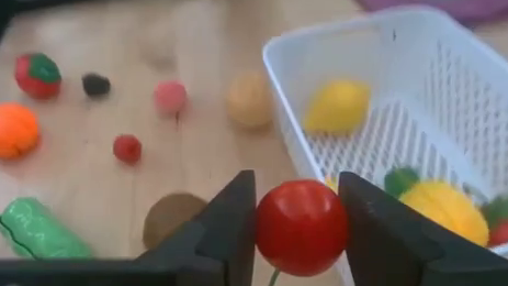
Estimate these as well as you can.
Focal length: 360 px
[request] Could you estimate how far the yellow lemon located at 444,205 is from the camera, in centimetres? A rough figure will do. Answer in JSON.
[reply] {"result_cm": 22}
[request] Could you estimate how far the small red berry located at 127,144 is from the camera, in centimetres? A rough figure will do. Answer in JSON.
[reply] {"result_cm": 31}
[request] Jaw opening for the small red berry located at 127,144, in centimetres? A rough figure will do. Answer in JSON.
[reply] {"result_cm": 2}
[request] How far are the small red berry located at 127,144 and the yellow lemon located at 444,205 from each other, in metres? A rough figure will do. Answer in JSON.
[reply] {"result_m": 0.25}
